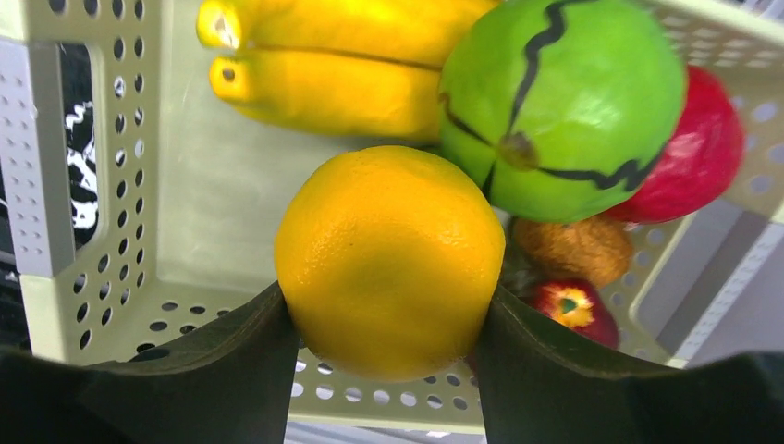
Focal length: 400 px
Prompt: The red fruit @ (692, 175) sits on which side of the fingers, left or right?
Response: right

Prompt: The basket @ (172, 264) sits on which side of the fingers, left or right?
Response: left

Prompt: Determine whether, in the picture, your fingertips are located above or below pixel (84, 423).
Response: above

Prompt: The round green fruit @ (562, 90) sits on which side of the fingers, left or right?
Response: right

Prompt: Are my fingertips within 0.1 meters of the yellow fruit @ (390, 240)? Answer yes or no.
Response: yes

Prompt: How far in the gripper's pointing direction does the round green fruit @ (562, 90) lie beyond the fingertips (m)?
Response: roughly 0.014 meters

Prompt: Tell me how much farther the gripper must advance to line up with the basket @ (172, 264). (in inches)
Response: roughly 2.0 inches

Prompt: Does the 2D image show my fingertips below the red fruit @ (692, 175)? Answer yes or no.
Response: yes

